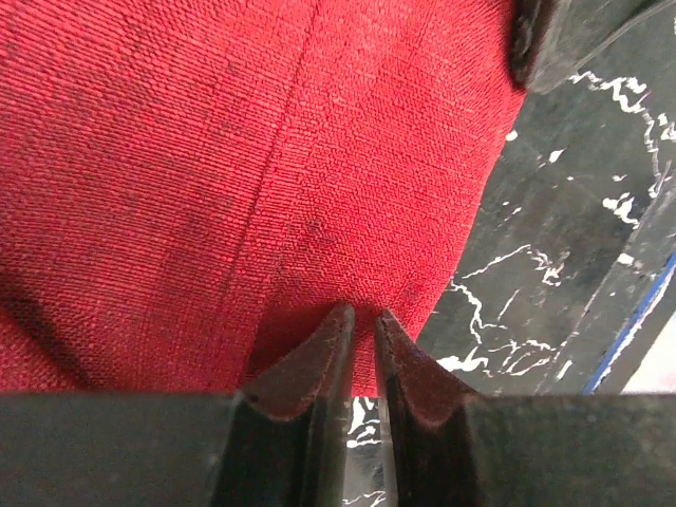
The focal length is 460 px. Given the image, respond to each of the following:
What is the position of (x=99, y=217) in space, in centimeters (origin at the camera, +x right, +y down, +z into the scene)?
(-4.8, -0.7, 9.6)

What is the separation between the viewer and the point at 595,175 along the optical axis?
19.0 cm

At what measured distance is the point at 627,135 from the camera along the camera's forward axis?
0.189 m

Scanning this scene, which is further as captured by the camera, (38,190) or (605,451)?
(38,190)

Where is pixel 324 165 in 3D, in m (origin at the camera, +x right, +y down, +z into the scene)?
(-0.003, -0.022, 0.115)

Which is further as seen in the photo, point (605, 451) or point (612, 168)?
point (612, 168)

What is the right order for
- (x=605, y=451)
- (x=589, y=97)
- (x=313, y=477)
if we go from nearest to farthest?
(x=605, y=451), (x=313, y=477), (x=589, y=97)

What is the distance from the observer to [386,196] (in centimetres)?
12.8

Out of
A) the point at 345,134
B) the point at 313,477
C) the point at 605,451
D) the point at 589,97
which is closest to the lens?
the point at 605,451

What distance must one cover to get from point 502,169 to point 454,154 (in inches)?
1.45

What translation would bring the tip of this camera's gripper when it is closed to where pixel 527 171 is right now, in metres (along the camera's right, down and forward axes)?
(0.064, -0.050, 0.018)

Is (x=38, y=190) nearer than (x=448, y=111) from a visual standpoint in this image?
Yes

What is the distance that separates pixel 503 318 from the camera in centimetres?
20.3

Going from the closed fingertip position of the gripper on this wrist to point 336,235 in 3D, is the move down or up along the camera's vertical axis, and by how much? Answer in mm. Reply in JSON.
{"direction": "up", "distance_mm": 24}

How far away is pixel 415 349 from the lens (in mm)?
101

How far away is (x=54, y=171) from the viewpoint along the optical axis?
0.089 meters

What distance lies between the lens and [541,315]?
0.719ft

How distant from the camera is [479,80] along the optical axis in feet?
0.415

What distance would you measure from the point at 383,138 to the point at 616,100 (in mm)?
117

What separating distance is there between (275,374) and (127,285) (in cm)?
4.1

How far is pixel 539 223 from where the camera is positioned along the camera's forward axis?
0.608 feet

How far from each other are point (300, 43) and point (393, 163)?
0.130 ft

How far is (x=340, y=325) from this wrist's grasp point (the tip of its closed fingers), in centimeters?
3.0

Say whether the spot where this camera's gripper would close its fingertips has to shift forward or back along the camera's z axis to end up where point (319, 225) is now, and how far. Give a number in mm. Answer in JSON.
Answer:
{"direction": "back", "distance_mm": 27}

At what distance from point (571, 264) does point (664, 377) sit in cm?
26.2

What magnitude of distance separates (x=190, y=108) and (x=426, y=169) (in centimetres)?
6.6

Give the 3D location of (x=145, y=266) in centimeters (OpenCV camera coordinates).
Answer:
(-4.3, 0.3, 10.5)
